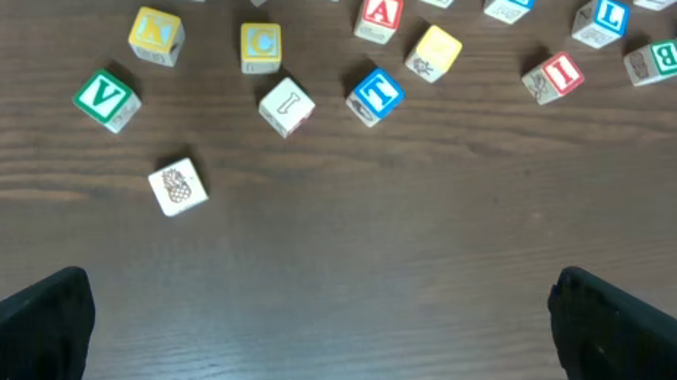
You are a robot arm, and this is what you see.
Input: Is the gripper going to be short of the yellow block at 157,25 even after moving 200 millimeters in the direction it points?
A) Yes B) No
Output: A
Input: Which way to the yellow block at 157,25 from the tool tip, left or right?
A) right B) left
Output: B
Input: Could you work out how far sideways the hand needs to shift to line up with the pale block at 287,105?
A) right by 22 millimeters B) left by 22 millimeters
Output: B
Input: How far in front of the tool tip does the pale block at 287,105 sit along the gripper's pointing direction, ignoring sideways offset?
A) 54 millimeters B) 116 millimeters C) 250 millimeters
Output: C
